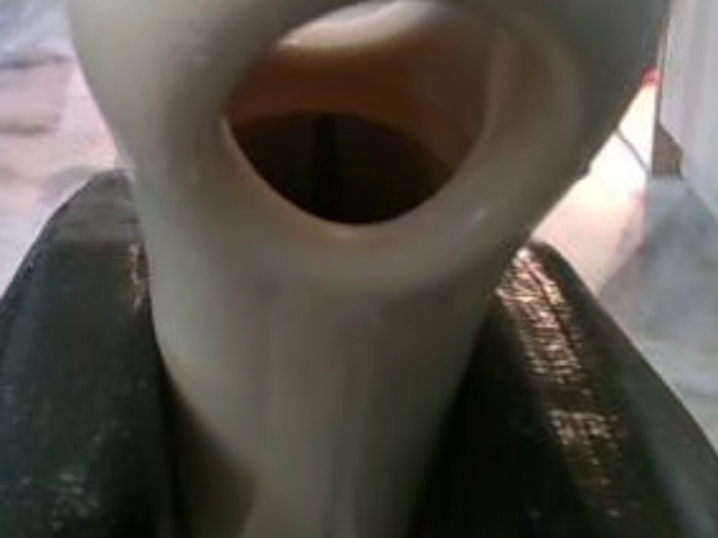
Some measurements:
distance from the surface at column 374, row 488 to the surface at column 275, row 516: 8 millimetres
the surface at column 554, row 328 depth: 76 millimetres
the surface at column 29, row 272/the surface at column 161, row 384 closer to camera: the surface at column 161, row 384
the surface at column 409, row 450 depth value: 69 millimetres
